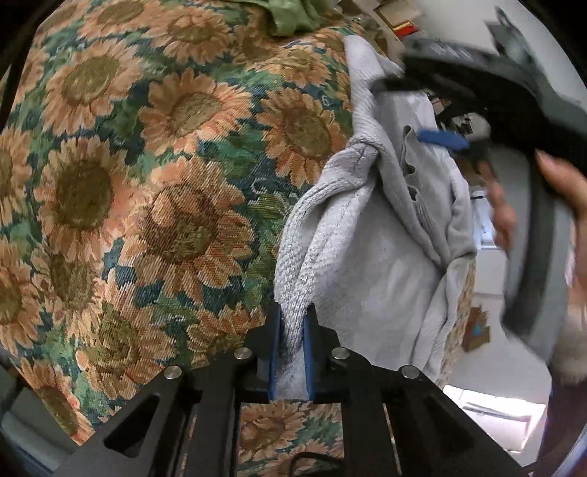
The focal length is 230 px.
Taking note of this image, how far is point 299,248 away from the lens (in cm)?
12.5

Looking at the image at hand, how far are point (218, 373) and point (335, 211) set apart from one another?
10.6 cm

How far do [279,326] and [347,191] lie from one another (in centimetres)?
9.3

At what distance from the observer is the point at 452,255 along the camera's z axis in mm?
276

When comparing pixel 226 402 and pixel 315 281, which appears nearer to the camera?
pixel 226 402

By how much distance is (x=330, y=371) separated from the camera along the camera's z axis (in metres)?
0.069

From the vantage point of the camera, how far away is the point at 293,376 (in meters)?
0.103

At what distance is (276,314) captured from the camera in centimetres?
10.4

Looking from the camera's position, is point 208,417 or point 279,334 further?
point 279,334

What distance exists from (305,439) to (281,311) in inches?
7.24

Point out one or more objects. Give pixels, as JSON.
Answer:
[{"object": "sunflower bedspread", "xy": [154, 206]}]

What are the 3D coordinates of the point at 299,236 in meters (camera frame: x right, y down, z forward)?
(0.005, -0.007, 0.127)

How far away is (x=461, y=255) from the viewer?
0.273m

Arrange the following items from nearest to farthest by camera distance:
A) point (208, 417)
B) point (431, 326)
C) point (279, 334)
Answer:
point (208, 417), point (279, 334), point (431, 326)

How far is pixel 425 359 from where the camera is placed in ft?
0.747

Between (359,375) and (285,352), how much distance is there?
5.0 centimetres

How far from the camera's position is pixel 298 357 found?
103 mm

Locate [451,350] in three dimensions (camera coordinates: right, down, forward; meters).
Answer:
(0.415, 0.263, 0.432)
